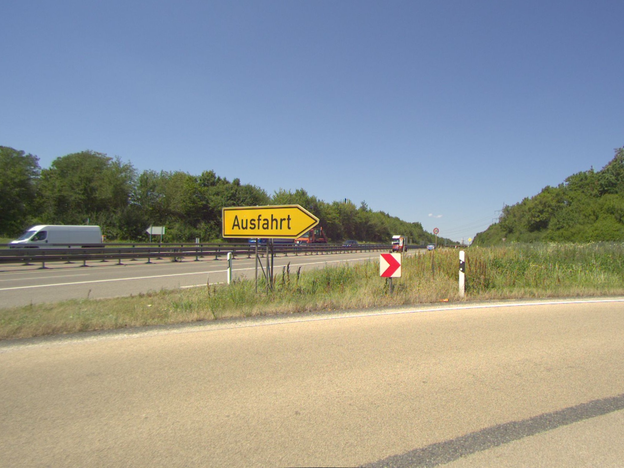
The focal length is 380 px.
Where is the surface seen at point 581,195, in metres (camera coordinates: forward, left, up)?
(69.45, -50.02, 6.93)

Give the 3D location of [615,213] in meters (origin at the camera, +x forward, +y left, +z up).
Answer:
(61.39, -50.01, 3.15)

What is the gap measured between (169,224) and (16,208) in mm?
21305

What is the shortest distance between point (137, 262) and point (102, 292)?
14520 millimetres

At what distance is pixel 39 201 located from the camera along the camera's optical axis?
6195cm

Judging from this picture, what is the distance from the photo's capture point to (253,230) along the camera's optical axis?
9552 mm

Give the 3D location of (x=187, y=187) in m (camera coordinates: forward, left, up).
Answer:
(68.76, 22.01, 7.99)

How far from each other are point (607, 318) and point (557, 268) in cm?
770

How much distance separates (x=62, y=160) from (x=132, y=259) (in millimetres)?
51619

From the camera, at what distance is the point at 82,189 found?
61.8 meters

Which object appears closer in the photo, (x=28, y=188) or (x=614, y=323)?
(x=614, y=323)

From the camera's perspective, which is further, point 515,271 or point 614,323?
point 515,271

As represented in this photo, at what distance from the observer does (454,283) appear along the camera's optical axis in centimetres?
898

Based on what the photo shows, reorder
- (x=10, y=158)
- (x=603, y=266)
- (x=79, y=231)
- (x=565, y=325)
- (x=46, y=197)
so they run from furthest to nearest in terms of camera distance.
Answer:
(x=10, y=158)
(x=46, y=197)
(x=79, y=231)
(x=603, y=266)
(x=565, y=325)

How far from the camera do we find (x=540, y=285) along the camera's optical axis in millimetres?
9676

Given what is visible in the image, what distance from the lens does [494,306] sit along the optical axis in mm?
7098

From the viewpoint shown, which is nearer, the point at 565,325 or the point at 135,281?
the point at 565,325

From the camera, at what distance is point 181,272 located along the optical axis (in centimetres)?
1555

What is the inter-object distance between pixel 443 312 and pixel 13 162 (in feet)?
250

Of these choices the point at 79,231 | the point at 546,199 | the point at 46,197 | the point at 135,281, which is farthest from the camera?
the point at 546,199

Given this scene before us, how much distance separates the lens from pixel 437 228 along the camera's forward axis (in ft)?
129

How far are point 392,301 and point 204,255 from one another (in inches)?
958

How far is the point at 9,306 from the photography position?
286 inches
